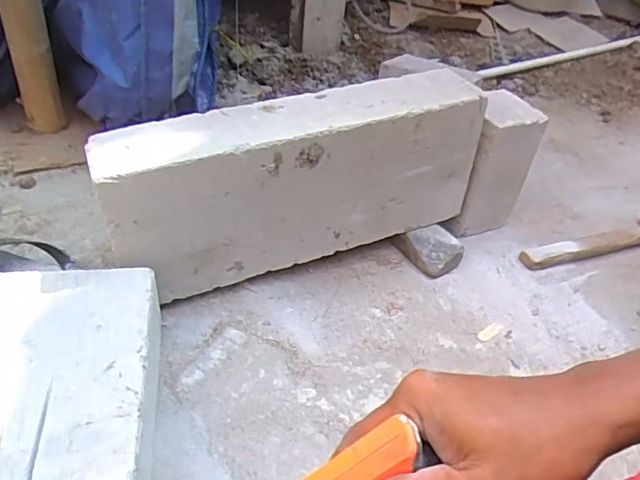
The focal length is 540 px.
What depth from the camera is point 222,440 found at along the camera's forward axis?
563mm

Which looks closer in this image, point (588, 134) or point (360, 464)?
point (360, 464)

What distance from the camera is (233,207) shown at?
2.092 ft

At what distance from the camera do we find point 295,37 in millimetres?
1395

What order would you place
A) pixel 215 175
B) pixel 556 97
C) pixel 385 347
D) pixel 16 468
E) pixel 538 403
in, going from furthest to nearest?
pixel 556 97 > pixel 385 347 > pixel 215 175 > pixel 16 468 > pixel 538 403

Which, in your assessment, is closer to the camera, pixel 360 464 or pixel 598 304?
pixel 360 464

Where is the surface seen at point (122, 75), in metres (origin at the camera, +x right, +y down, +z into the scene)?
(-0.318, -0.265, 0.867)

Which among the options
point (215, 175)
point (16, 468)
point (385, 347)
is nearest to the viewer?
point (16, 468)

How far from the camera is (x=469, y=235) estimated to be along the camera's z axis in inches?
33.42

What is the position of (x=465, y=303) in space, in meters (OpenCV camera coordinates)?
(0.201, 0.088, 0.746)

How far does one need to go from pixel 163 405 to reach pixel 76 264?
0.780ft

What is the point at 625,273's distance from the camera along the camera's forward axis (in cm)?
81.9

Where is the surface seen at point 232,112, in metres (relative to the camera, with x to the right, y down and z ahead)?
(-0.106, -0.155, 0.655)

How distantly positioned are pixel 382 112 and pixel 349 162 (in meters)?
0.07

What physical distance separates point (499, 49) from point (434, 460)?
1.44 m

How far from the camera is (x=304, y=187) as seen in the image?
66.3 centimetres

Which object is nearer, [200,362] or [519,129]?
[200,362]

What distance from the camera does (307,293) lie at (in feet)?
2.44

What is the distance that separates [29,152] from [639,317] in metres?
0.99

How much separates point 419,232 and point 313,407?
12.45 inches

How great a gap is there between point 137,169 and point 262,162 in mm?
137

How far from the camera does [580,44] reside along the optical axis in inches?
60.99

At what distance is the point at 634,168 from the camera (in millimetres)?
1065
